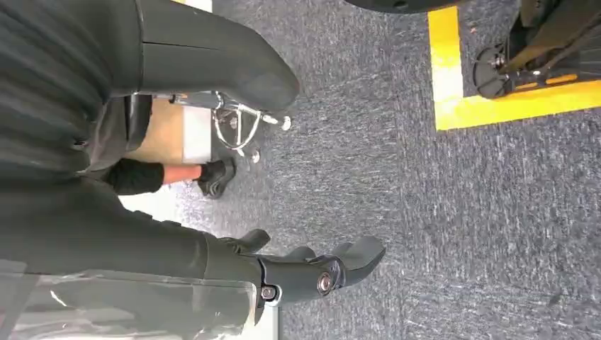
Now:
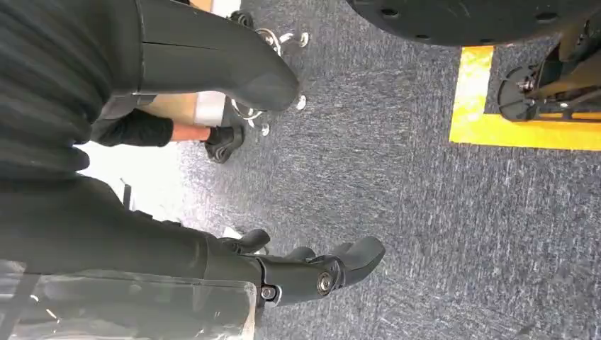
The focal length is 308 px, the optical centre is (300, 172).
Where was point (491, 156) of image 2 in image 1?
[480, 135]
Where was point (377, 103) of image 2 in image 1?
[360, 108]
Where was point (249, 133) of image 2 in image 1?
[240, 163]
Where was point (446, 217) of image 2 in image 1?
[450, 204]
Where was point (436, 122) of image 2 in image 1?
[421, 114]
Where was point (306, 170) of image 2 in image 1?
[303, 187]
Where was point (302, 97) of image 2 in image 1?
[287, 118]
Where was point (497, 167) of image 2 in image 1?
[488, 145]
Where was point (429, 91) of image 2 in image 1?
[408, 87]
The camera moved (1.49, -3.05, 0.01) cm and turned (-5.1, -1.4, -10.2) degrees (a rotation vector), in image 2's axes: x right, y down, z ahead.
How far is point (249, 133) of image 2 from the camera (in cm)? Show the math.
Same point in image 1: (240, 163)
Lens distortion: small
Corrected for the turn = (240, 163) rotated by (5.1, 1.4, 10.2) degrees = (252, 126)
Parallax in y = 126 - 133 = -7 px, too small to triangulate
Depth by eye ≈ 133.9 cm
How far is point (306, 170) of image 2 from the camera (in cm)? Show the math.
Same point in image 1: (303, 187)
Lens distortion: small
Corrected for the turn = (303, 187) rotated by (5.1, 1.4, 10.2) degrees = (310, 161)
Parallax in y = 161 - 170 = -9 px, too small to triangulate
Depth by eye ≈ 103.9 cm
